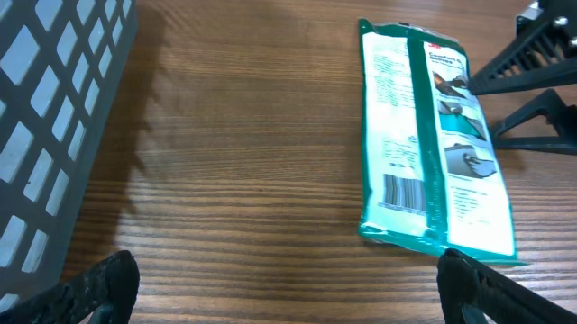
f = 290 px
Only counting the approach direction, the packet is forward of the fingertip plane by 126 mm.
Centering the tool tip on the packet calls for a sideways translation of 120 mm right.
